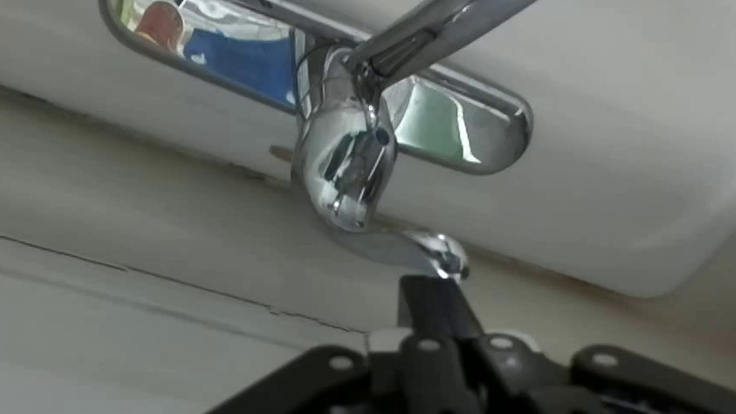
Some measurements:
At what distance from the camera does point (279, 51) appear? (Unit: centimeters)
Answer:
34.8
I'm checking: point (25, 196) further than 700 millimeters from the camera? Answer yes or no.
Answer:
No
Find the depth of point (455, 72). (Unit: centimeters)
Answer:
37.4
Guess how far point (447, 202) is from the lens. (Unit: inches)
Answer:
16.8
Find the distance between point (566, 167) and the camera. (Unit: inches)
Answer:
16.5
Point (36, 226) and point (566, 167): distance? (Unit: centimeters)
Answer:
32.1
